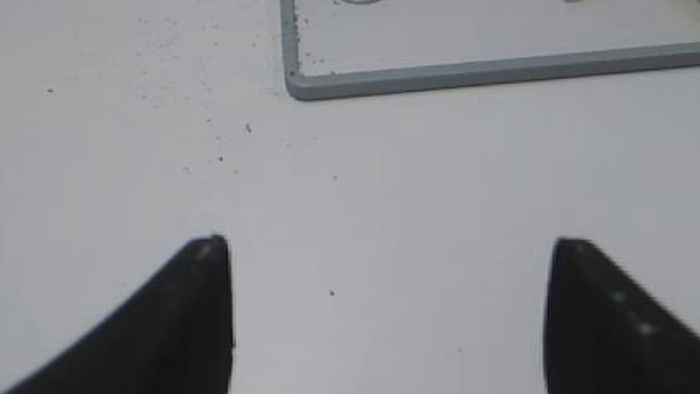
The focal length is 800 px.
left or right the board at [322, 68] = left
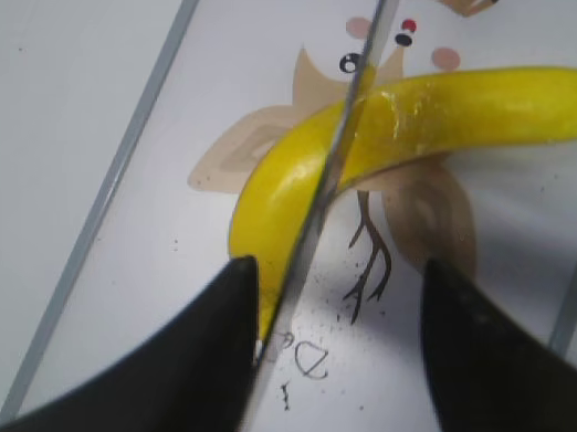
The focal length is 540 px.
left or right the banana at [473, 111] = right
